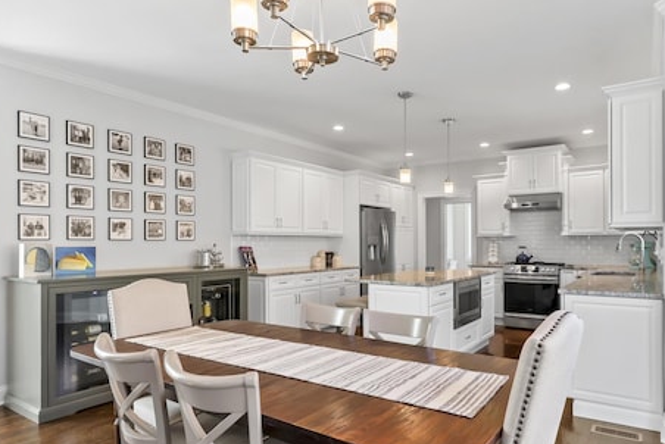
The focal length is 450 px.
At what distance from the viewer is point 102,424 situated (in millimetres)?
3116

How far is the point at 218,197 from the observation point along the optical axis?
511 cm

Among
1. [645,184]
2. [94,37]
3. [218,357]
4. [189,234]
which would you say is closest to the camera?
[218,357]

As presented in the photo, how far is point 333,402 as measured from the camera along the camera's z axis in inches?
52.2

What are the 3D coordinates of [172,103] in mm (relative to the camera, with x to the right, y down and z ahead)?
(-1539, -1143, 4687)

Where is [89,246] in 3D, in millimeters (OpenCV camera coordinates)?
(-2040, 225, 4015)

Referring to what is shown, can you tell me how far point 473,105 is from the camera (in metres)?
4.49

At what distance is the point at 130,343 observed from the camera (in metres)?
2.18

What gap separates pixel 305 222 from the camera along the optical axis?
18.9ft

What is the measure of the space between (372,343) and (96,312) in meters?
2.52

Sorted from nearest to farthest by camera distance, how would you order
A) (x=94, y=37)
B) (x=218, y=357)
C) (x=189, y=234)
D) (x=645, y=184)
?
(x=218, y=357) < (x=645, y=184) < (x=94, y=37) < (x=189, y=234)

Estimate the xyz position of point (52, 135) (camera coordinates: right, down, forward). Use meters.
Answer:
(-2.22, -0.67, 3.91)

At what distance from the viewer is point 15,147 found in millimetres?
3706

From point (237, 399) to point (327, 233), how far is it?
501cm

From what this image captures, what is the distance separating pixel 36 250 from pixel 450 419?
340 centimetres

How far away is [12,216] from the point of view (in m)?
3.66

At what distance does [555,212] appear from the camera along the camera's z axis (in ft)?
20.1

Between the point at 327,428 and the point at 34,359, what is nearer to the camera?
the point at 327,428

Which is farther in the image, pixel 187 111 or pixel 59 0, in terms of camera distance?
pixel 187 111

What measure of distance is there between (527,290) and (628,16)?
12.6ft

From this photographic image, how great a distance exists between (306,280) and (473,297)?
1955mm

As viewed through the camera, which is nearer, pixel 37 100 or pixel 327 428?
pixel 327 428

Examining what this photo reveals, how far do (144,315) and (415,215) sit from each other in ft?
18.7
